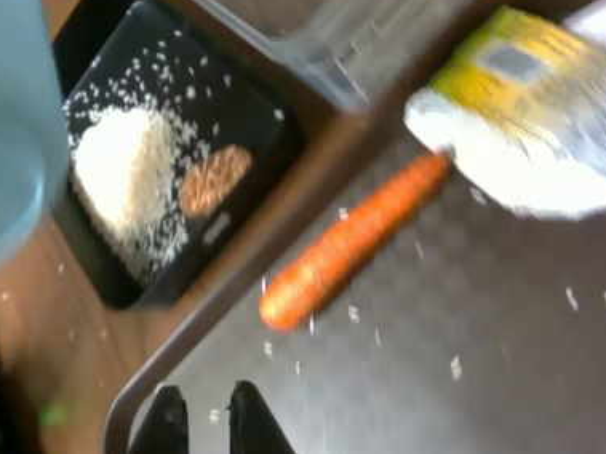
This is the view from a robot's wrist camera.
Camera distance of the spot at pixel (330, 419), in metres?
0.294 metres.
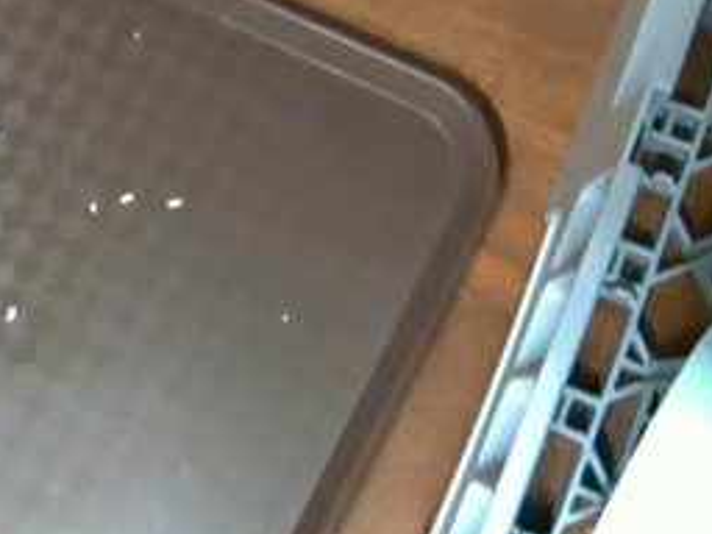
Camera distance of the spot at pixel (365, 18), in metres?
0.429 metres.
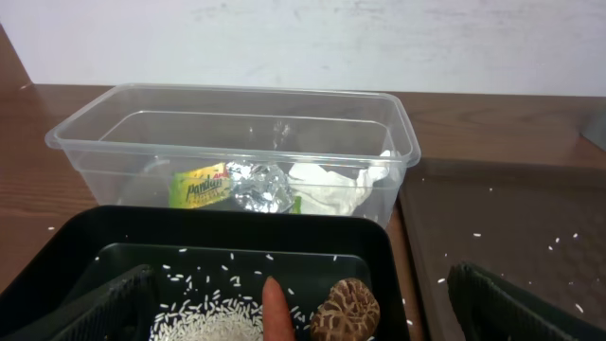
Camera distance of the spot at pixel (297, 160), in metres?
0.241 metres.
